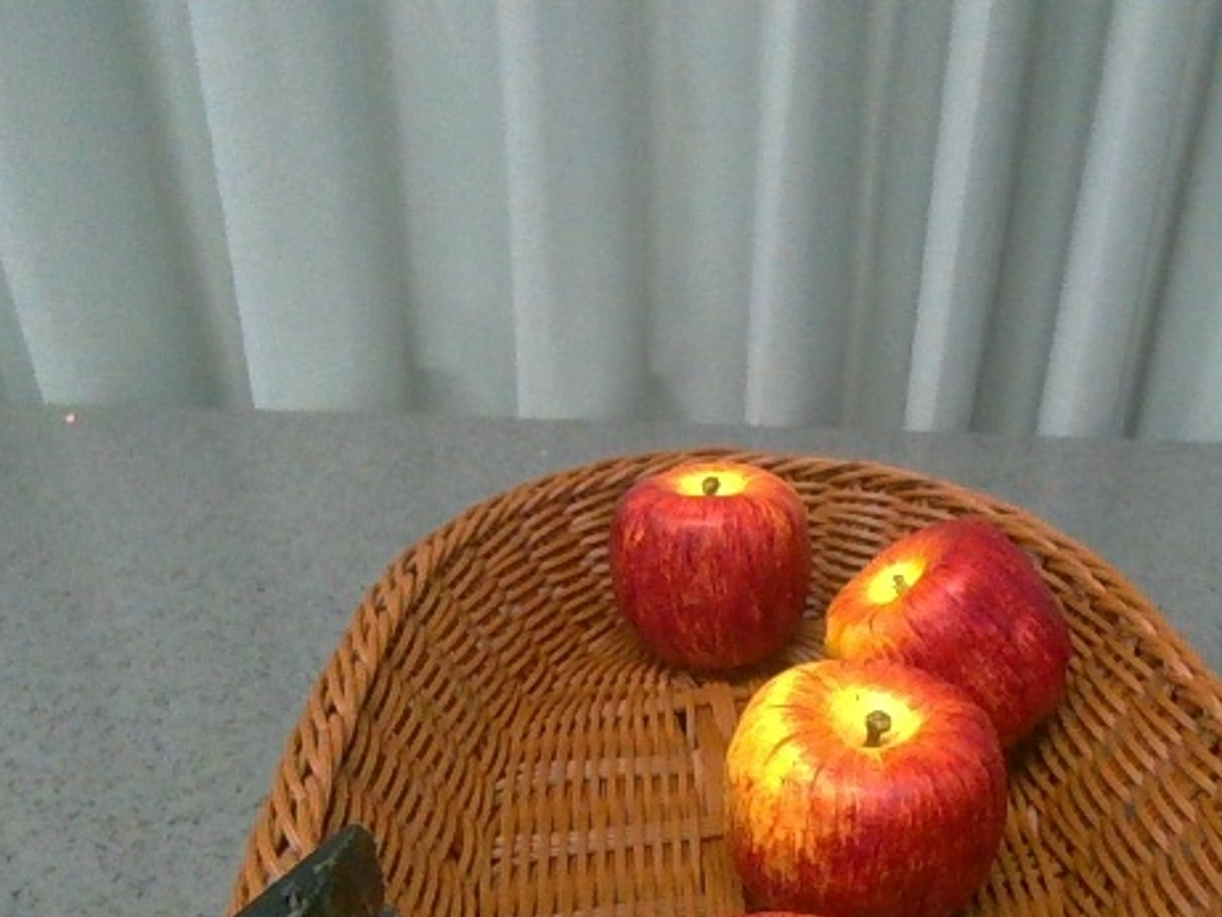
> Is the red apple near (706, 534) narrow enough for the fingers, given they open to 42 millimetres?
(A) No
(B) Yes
A
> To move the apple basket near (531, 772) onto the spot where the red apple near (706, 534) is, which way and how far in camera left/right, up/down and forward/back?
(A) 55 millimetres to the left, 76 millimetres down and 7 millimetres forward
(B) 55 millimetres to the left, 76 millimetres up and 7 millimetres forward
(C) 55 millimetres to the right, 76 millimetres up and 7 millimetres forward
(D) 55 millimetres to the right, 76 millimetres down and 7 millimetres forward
C
